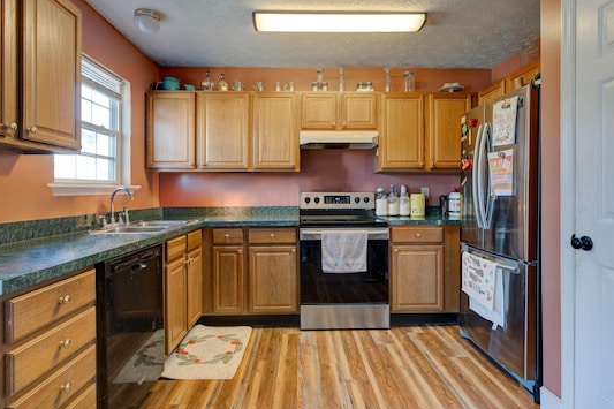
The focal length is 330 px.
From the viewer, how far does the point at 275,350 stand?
255cm

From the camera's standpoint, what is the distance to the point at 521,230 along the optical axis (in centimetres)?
196

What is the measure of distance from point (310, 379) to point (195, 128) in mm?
2426

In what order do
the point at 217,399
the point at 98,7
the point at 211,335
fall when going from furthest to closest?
the point at 211,335 > the point at 98,7 > the point at 217,399

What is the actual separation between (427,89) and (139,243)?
3160 millimetres

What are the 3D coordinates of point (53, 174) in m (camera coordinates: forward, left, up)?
(2.07, 1.54, 0.18)

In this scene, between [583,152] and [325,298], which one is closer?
[583,152]

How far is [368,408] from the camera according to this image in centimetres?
184

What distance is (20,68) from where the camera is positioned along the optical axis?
55.5 inches

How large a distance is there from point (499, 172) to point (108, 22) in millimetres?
3014

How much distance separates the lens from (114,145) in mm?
2899

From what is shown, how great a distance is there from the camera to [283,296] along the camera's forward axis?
9.82 feet

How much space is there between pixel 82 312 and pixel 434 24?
2879 mm

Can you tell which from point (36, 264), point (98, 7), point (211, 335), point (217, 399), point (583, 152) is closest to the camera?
point (36, 264)

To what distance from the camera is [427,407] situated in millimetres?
1836

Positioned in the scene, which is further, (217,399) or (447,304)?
(447,304)

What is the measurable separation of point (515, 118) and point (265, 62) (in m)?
2.36

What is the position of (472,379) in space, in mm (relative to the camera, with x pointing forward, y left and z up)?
(2111, -1062, -1115)

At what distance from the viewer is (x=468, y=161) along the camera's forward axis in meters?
2.50

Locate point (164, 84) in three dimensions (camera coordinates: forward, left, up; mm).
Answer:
(3269, 1387, 1172)

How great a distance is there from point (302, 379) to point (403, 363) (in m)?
0.73

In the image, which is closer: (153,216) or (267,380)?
(267,380)

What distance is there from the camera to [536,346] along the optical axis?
1933mm
